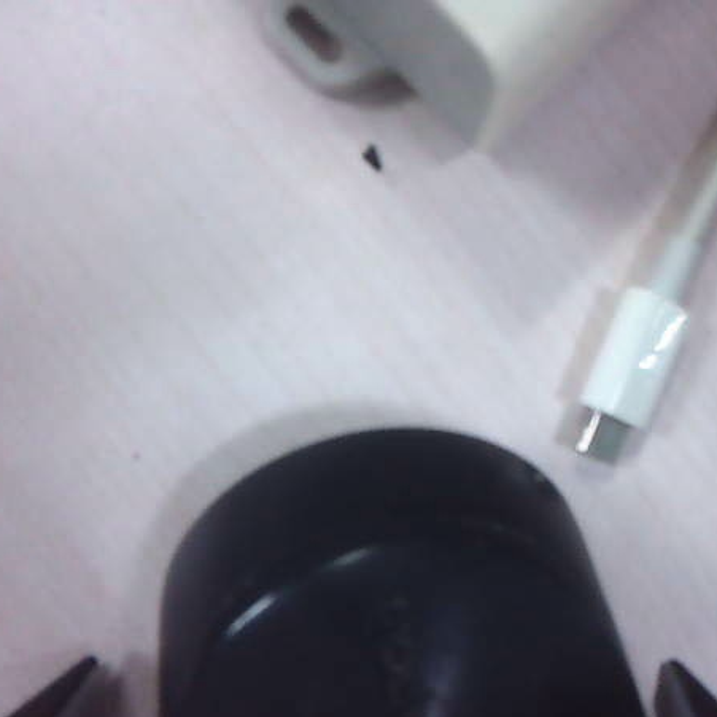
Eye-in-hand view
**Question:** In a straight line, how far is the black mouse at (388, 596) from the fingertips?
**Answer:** 0.02 m.

